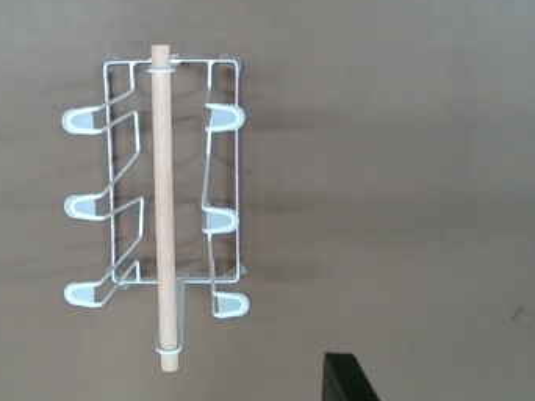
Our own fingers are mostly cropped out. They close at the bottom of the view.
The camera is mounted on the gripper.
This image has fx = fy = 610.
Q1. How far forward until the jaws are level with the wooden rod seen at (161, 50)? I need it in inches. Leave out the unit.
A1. 10.9

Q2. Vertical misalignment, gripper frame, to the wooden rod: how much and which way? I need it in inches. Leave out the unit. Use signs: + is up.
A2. 4.6

